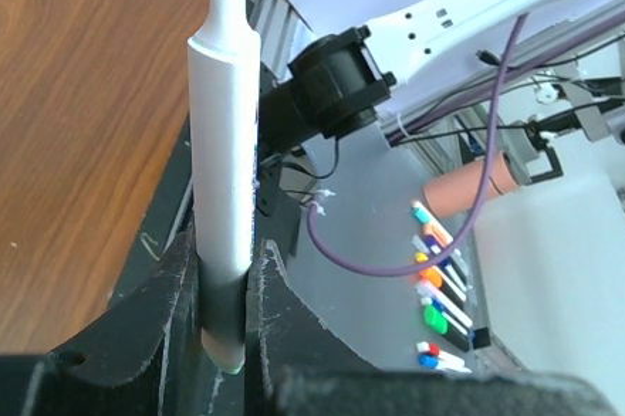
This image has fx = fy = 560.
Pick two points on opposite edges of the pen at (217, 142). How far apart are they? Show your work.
Real size ~ 1.2 cm
Endpoints: (191, 142), (256, 142)
Apparent size = 256 - 191 = 65 px
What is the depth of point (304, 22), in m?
0.82
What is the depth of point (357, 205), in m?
0.69
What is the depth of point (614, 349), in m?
2.20
